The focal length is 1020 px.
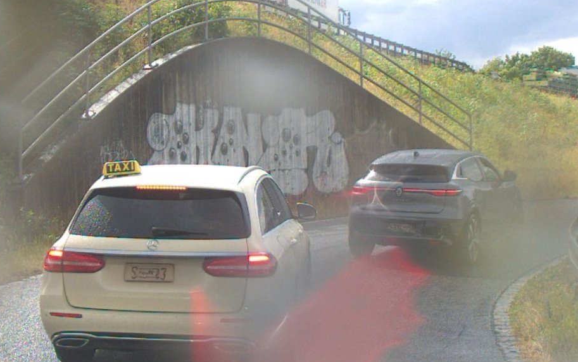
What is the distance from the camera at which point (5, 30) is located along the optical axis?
2228 centimetres

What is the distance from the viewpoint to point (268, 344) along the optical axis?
6.82 meters

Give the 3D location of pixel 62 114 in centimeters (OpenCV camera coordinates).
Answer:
(-420, -118, 1871)

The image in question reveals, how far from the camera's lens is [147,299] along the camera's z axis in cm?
674

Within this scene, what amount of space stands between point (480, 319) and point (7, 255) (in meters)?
7.12

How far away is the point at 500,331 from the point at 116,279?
4387 mm

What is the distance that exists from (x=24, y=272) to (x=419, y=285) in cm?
524

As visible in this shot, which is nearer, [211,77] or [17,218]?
[17,218]

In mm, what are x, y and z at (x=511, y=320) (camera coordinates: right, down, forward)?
(2123, 1271, 10024)

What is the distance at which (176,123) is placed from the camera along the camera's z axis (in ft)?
67.3

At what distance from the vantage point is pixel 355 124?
25199 millimetres

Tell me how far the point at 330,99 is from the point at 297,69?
1.33 meters

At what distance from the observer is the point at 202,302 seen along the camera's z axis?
22.2 feet

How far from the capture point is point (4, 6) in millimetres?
22522

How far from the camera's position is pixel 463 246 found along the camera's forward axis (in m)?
14.0

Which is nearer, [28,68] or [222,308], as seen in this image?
[222,308]

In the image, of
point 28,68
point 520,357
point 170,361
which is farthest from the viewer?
point 28,68

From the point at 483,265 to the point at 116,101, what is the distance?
26.0 ft

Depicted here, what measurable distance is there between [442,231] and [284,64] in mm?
10303

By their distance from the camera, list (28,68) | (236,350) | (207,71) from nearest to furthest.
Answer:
(236,350)
(28,68)
(207,71)

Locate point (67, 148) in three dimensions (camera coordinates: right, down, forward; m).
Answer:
(-3.86, -0.54, 17.60)

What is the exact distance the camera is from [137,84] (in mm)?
19495

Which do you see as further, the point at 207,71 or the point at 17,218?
the point at 207,71
